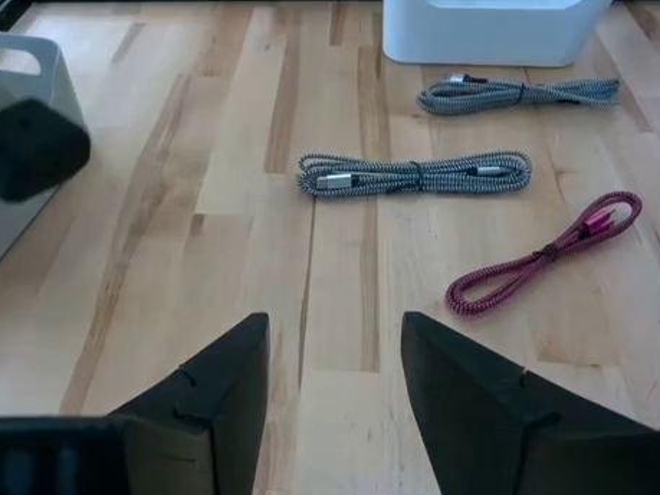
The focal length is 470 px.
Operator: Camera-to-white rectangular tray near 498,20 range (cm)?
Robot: 41.4 centimetres.
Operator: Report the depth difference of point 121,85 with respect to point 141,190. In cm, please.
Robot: 8.4 centimetres.
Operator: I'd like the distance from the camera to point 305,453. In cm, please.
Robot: 23.8 centimetres.
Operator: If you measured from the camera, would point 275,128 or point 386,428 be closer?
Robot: Point 386,428.
